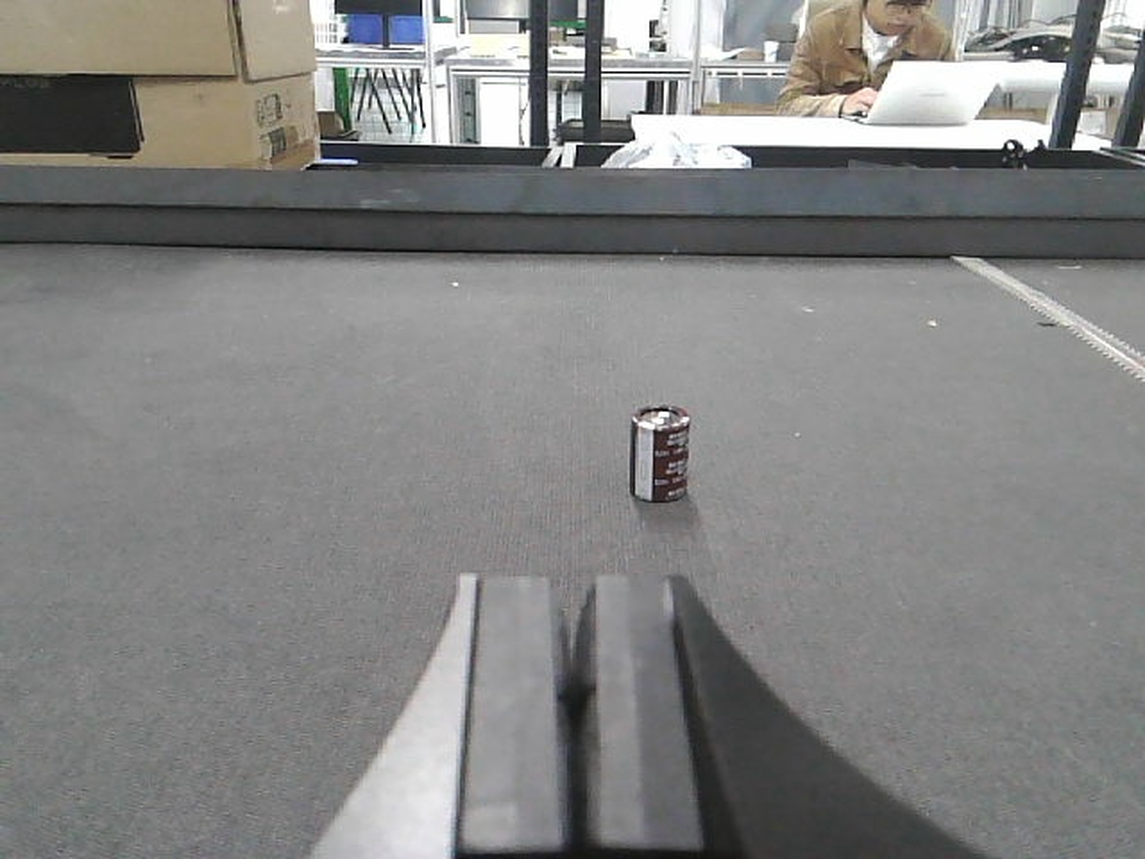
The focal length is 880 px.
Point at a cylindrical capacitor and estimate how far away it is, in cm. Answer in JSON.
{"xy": [657, 473], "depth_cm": 43.5}
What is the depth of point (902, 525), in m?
0.428
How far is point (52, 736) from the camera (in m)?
0.304
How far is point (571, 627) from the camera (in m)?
0.423
